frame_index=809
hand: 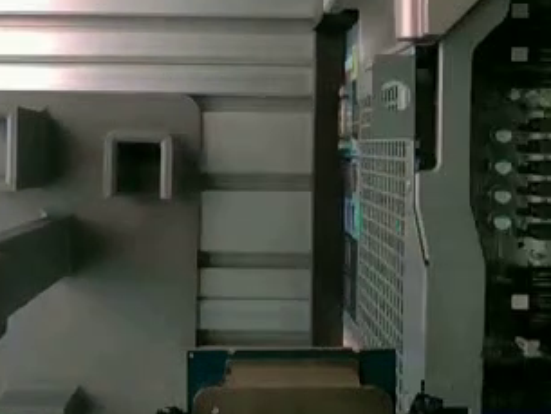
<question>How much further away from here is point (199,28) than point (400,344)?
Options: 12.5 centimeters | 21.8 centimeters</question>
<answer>12.5 centimeters</answer>
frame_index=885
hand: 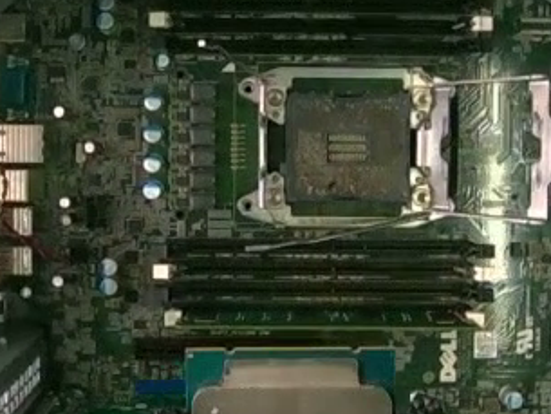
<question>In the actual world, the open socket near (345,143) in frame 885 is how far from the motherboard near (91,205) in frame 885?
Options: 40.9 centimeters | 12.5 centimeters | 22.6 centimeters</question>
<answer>12.5 centimeters</answer>
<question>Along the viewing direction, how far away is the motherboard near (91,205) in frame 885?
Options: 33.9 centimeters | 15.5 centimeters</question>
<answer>33.9 centimeters</answer>
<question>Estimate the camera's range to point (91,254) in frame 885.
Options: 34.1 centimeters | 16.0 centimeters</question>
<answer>34.1 centimeters</answer>
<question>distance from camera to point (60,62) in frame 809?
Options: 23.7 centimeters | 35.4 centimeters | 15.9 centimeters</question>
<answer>35.4 centimeters</answer>
